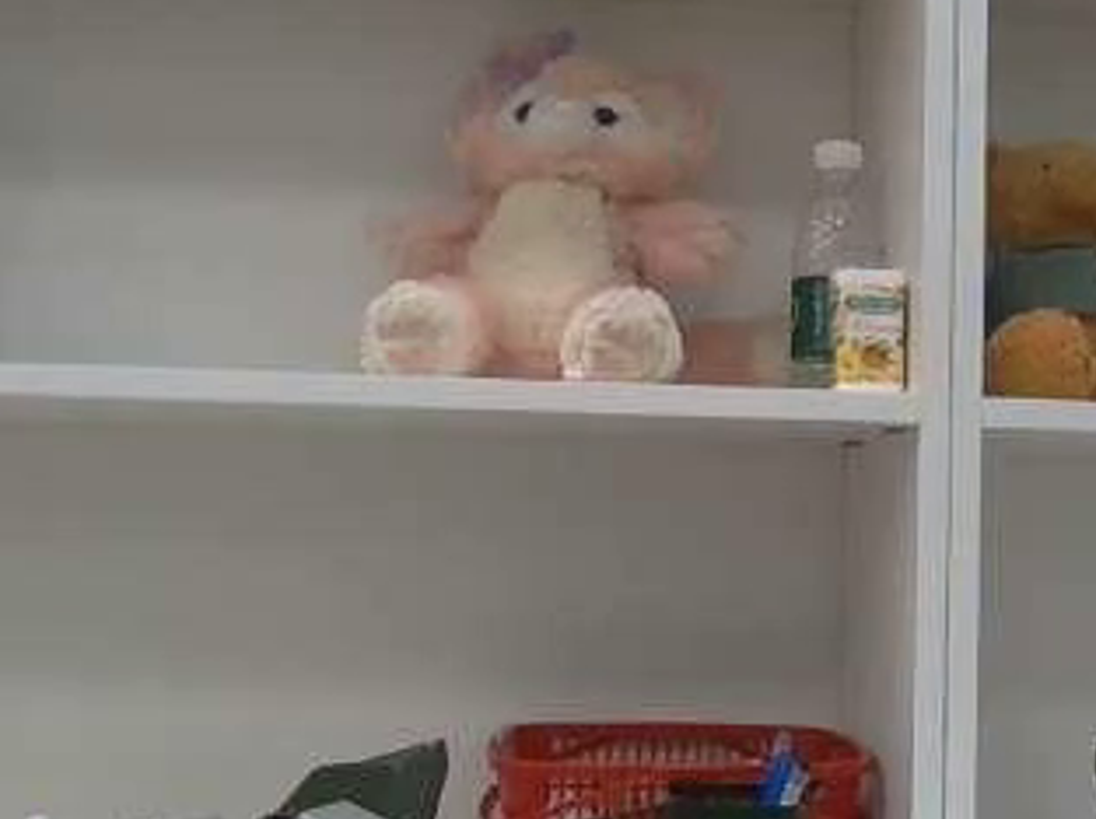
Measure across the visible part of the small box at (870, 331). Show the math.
Physical size ≈ 7.1 cm
Edges: (870, 271), (870, 386)
Size in pixels = 386 - 271 = 115 px
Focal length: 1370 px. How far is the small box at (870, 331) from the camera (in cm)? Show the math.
Depth = focal length × physical size / size in pixels = 1370 × 7.1 / 115 = 84.6 cm
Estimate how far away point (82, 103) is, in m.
1.009
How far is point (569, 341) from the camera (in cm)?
82.6
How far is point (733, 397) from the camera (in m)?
0.804
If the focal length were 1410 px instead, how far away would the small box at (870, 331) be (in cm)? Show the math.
Depth = focal length × physical size / size in pixels = 1410 × 7.1 / 115 = 87.1 cm
